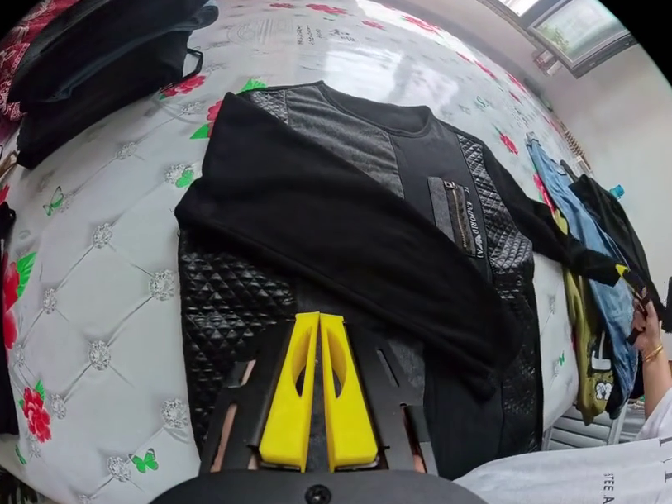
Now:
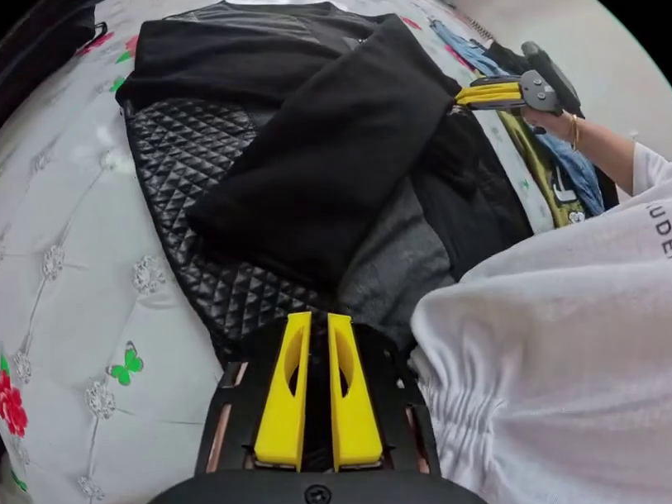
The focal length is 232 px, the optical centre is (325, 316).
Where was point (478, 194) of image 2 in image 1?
[494, 395]
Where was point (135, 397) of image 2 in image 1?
[147, 481]
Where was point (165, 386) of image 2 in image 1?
[171, 485]
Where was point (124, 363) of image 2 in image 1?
[144, 459]
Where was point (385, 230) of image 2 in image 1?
hidden
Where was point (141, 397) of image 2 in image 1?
[151, 483]
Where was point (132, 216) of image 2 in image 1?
[171, 362]
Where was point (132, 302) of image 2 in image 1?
[160, 427]
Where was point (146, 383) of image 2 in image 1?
[157, 478]
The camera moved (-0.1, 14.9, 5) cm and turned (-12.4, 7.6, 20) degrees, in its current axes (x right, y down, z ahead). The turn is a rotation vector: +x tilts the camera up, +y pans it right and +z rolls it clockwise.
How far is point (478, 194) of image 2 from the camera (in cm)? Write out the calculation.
Match in image 1: (494, 395)
Lens distortion: too large to triangulate
Depth ≈ 27.3 cm
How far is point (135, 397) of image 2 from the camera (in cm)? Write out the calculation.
Match in image 1: (147, 481)
Lens distortion: too large to triangulate
Depth ≈ 15.1 cm
